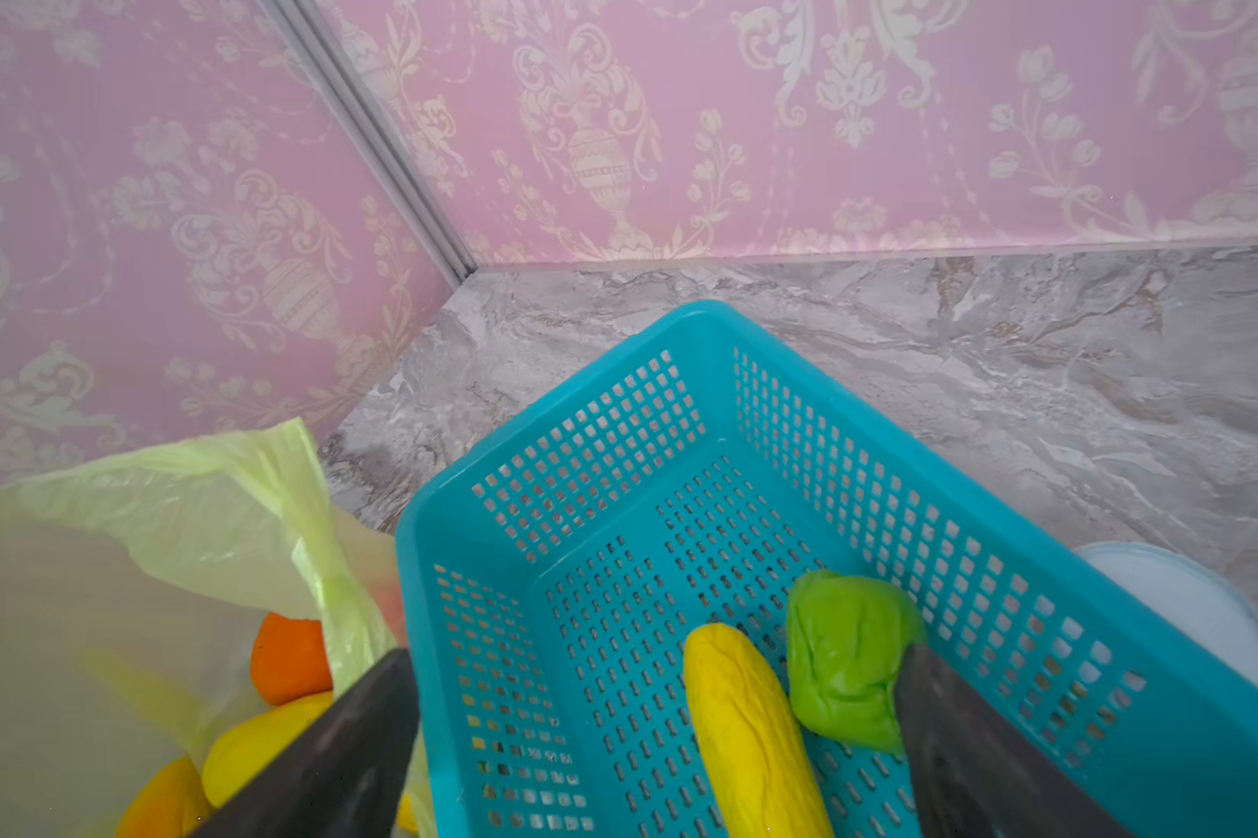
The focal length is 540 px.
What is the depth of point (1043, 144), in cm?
42.7
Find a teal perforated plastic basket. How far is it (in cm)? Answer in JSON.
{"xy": [639, 515], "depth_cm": 41.3}
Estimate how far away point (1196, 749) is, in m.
0.18
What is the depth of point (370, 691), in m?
0.08
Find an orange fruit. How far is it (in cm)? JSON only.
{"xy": [288, 665], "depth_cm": 36.9}
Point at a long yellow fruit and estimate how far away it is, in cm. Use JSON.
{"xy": [740, 708], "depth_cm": 26.1}
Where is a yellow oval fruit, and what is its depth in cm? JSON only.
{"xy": [251, 745], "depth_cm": 34.2}
